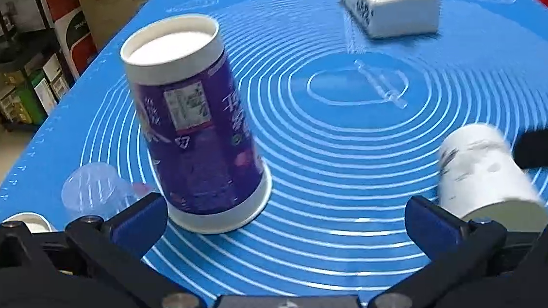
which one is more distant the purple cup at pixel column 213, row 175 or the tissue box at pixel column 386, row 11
the tissue box

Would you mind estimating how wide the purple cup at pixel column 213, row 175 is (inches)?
around 2 inches

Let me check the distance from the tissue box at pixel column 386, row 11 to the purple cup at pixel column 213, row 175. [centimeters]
around 28 centimeters

